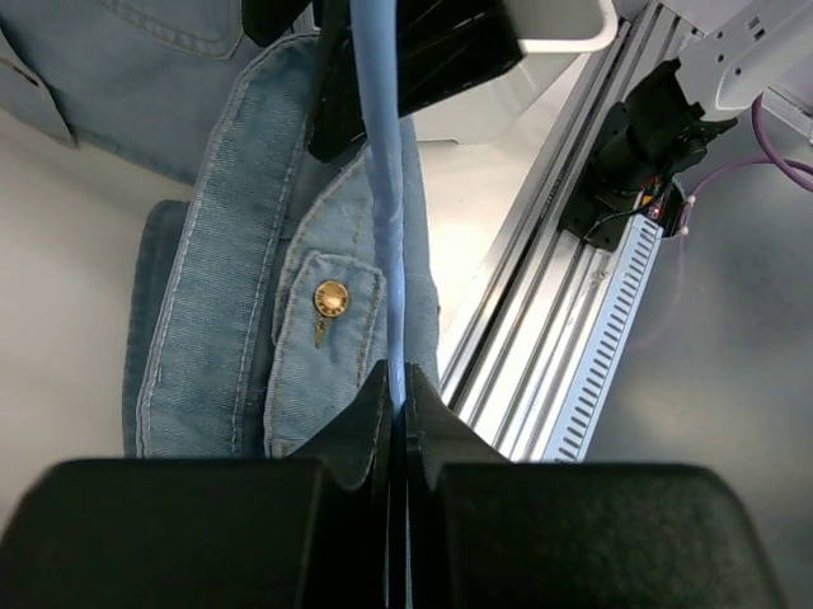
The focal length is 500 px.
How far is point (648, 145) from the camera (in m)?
0.463
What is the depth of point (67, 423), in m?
0.368
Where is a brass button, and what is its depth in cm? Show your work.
Pixel: (332, 298)
Edges: (331, 281), (331, 317)
Size in the image = 317 − 281 = 36 px
True size ≈ 1.6 cm
Distance = focal length × true size ÷ size in the image = 500 × 1.6 ÷ 36 = 22.2 cm
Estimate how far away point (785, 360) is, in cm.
56.4
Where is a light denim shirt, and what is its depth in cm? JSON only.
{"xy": [238, 371], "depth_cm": 20.9}
